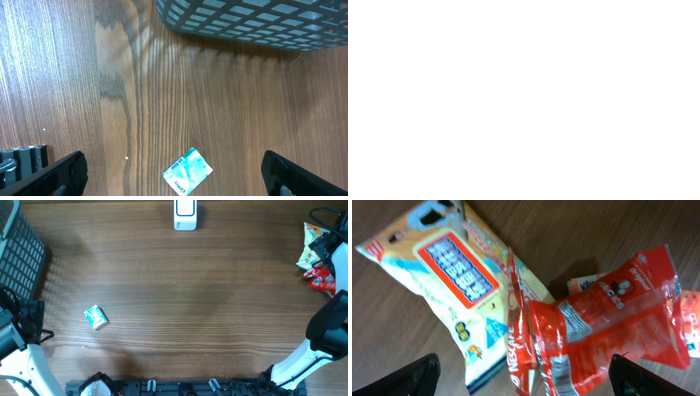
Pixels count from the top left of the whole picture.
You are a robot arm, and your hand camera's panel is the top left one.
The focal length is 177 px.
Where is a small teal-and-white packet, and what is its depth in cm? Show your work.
Location: (187, 171)
Edges: (176, 160), (198, 184)
Size in pixels = √((198 − 176)² + (184 − 160)²) = 33 px
Physical size ≈ 5.7 cm
Depth = focal length × physical size / size in pixels = 177 × 5.7 / 33 = 30.6 cm
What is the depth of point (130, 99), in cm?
30.8
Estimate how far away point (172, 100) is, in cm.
32.8
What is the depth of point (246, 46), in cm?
37.0
